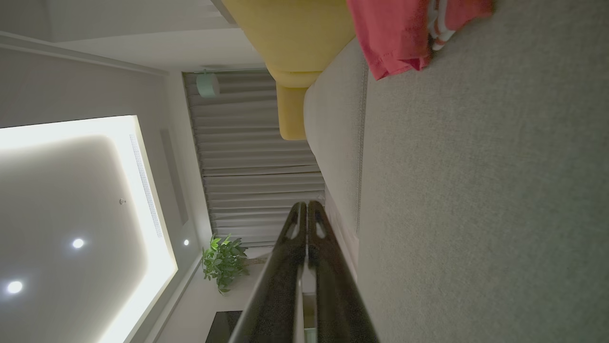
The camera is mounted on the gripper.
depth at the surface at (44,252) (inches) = 71
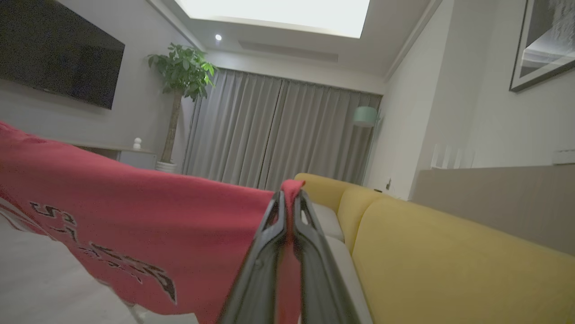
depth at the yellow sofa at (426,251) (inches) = 21
